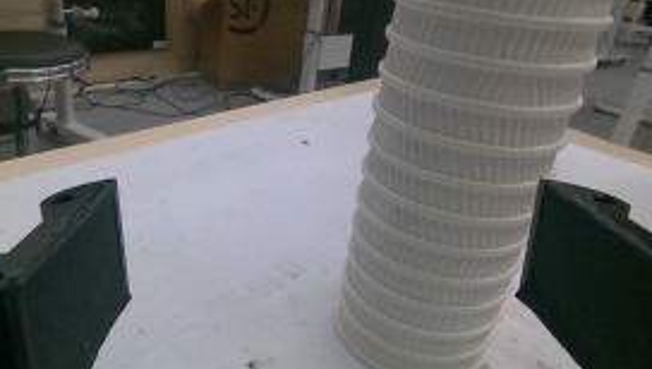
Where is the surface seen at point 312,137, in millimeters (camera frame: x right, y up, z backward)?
(-14, 45, -511)

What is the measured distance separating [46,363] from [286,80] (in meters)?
2.91

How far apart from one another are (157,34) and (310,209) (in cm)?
266.8

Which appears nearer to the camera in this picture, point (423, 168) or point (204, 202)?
point (423, 168)

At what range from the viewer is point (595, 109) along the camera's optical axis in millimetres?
3404

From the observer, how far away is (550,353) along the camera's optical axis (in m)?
0.28

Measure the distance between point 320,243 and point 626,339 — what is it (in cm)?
26.6

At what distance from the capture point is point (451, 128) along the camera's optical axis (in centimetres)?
19.4

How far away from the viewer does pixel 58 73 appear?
109.6 cm

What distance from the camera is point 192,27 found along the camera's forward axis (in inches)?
112.59

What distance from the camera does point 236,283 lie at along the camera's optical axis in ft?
0.95

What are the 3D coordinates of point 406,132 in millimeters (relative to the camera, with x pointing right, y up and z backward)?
(30, 19, -203)

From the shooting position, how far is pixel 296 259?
12.60 inches

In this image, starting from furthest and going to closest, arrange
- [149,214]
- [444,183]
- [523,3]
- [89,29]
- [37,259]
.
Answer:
[89,29] → [149,214] → [444,183] → [523,3] → [37,259]

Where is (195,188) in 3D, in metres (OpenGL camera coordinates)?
(-0.099, -0.003, -0.385)

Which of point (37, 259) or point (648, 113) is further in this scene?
point (648, 113)

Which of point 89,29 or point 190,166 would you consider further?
point 89,29

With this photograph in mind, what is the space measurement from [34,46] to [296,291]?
1.11 m

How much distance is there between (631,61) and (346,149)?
5132 mm

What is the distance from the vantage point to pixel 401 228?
217 millimetres

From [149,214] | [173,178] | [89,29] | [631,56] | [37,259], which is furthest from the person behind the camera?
[631,56]

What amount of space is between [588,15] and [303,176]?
0.28 meters

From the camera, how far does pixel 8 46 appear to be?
1096 millimetres
